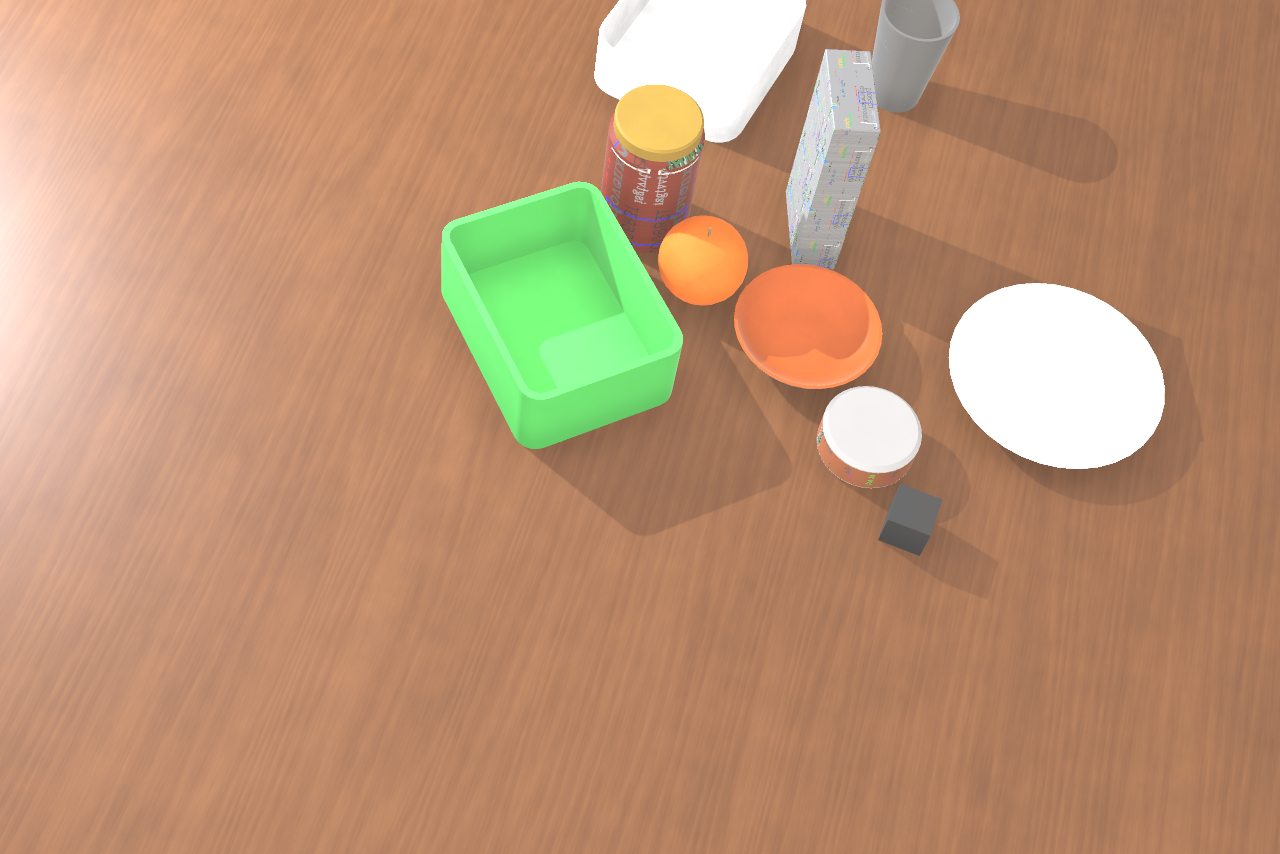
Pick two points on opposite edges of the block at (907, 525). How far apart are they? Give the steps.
Actual size ≈ 4.9 cm
Edge pixels: (900, 547), (920, 492)
Size in pixels = √((920 − 900)² + (547 − 492)²) = 59 px
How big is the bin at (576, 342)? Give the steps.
Actual size ≈ 21.0 cm
Edge pixels: (506, 204), (616, 420)
Size in pixels = √((616 − 506)² + (420 − 204)²) = 242 px
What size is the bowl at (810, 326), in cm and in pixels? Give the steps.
Actual size ≈ 12.9 cm
Edge pixels: (735, 326), (881, 326)
Size in pixels = 881 − 735 = 146 px
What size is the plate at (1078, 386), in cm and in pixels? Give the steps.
Actual size ≈ 19.1 cm
Edge pixels: (957, 326), (1156, 425)
Size in pixels = √((1156 − 957)² + (425 − 326)²) = 222 px
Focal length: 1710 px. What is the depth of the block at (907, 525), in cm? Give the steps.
Depth = focal length × actual size ÷ size in pixels = 1710 × 4.9 ÷ 59 = 142.0 cm
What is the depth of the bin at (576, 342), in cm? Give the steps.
Depth = focal length × actual size ÷ size in pixels = 1710 × 21.0 ÷ 242 = 148.4 cm
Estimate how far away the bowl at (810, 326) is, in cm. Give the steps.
Depth = focal length × actual size ÷ size in pixels = 1710 × 12.9 ÷ 146 = 151.1 cm
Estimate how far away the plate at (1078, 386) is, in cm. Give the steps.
Depth = focal length × actual size ÷ size in pixels = 1710 × 19.1 ÷ 222 = 147.1 cm
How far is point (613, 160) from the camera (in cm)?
147.0
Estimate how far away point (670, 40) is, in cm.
168.8
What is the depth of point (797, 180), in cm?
155.1
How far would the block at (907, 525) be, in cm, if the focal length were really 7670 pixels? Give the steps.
Depth = focal length × actual size ÷ size in pixels = 7670 × 4.9 ÷ 59 = 637.0 cm
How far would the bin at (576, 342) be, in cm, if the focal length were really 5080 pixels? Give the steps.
Depth = focal length × actual size ÷ size in pixels = 5080 × 21.0 ÷ 242 = 440.8 cm
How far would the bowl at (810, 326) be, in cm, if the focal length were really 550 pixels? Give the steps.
Depth = focal length × actual size ÷ size in pixels = 550 × 12.9 ÷ 146 = 48.6 cm
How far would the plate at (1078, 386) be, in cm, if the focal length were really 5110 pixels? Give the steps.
Depth = focal length × actual size ÷ size in pixels = 5110 × 19.1 ÷ 222 = 439.6 cm
